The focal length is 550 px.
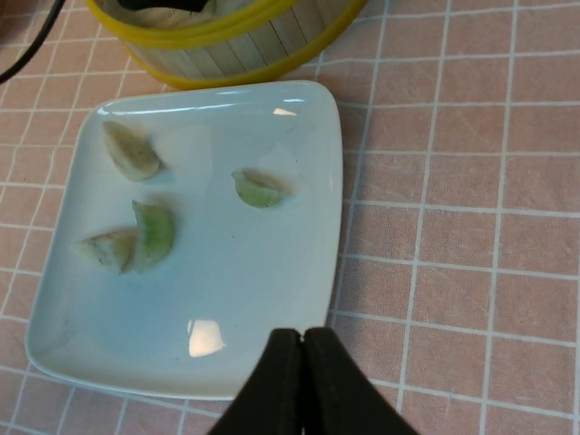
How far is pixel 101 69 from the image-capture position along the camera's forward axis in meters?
0.520

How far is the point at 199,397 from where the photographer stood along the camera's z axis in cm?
35.2

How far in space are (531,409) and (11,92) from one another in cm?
53.7

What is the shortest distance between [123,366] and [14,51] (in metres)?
0.374

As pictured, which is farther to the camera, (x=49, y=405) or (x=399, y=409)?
(x=49, y=405)

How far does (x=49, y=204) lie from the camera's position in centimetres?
48.1

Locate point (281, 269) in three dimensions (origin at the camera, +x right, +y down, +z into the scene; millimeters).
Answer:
(-6, 36, 377)

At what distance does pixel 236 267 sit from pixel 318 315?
77 mm

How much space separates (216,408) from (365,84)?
25.6 cm

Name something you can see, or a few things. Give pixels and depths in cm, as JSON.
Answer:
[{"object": "plate", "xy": [223, 284], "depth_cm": 38.9}]

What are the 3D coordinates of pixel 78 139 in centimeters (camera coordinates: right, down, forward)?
(-17.7, -6.5, 46.0)

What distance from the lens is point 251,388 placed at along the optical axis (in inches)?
3.48

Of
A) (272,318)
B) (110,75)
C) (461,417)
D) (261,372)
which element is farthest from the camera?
(110,75)

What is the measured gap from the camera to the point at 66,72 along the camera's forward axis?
0.536 metres

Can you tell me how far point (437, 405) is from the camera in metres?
0.318

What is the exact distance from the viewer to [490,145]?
366mm

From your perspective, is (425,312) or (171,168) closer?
(425,312)

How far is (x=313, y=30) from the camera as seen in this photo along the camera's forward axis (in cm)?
42.0
